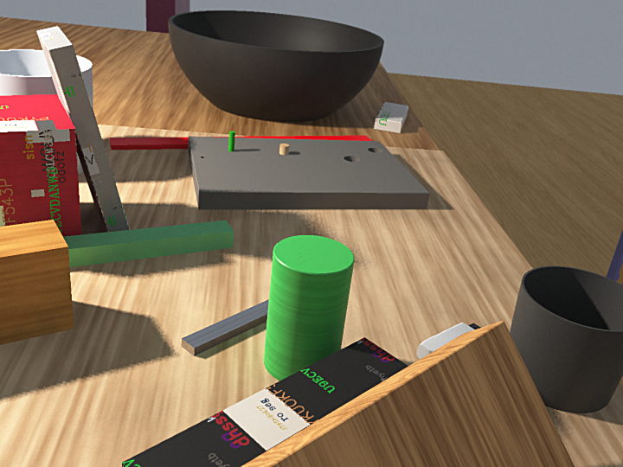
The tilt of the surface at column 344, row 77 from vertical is 17 degrees.
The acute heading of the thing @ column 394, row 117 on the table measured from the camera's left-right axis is 77 degrees.
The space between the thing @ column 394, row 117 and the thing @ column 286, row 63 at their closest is 0.03 m.
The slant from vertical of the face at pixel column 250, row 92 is 32 degrees.
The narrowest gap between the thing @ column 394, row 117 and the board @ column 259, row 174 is 0.09 m.
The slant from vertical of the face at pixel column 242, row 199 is 0 degrees.
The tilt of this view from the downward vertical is 64 degrees.
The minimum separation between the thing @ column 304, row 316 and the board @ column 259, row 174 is 0.18 m.
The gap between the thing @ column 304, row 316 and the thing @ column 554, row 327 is 0.09 m.
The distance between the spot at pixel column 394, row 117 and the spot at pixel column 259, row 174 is 0.28 m.
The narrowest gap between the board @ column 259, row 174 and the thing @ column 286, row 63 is 0.07 m.
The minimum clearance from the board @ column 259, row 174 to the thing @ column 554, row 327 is 0.20 m.
